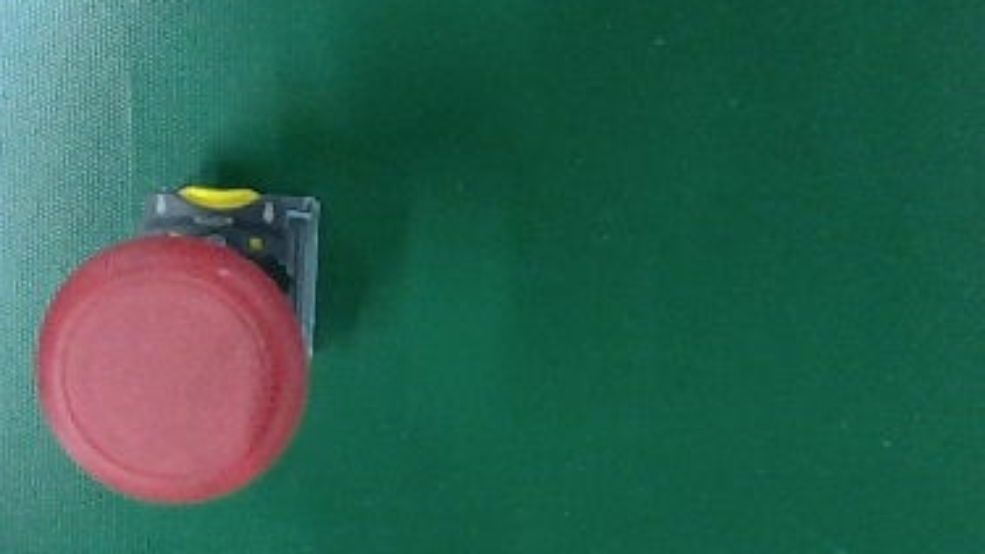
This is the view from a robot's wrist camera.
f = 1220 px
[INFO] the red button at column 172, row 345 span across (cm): 4.1
